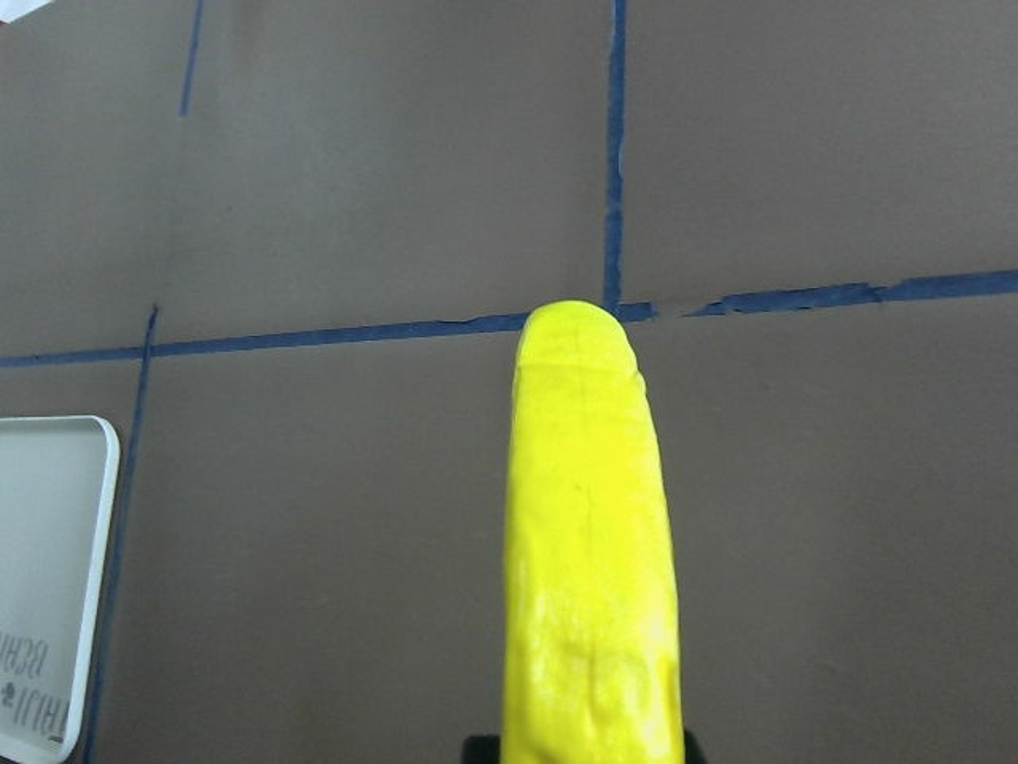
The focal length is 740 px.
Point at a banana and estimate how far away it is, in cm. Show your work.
Pixel: (592, 604)
Opposite edges: (506, 532), (668, 532)
Span in the image = 668 - 506 = 162 px
True span ≈ 2.7 cm
Distance from the camera = focal length × true span / span in the image = 740 × 2.7 / 162 = 12.3 cm
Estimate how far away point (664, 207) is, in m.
0.39
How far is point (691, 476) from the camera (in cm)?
36.0
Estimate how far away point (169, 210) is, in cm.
61.8
